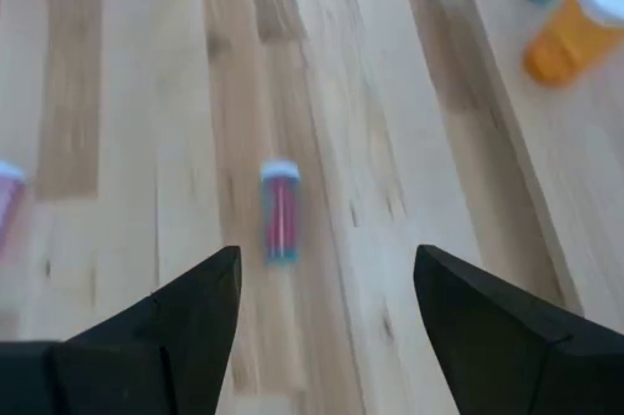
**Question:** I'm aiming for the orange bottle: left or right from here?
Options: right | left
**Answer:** right

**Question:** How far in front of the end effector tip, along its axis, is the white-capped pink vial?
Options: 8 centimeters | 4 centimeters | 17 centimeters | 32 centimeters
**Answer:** 17 centimeters

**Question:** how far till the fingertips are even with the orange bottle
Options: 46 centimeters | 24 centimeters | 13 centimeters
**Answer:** 13 centimeters

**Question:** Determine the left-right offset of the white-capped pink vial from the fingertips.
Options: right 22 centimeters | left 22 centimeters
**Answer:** left 22 centimeters

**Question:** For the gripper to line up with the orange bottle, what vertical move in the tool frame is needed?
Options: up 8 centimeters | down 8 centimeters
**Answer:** up 8 centimeters

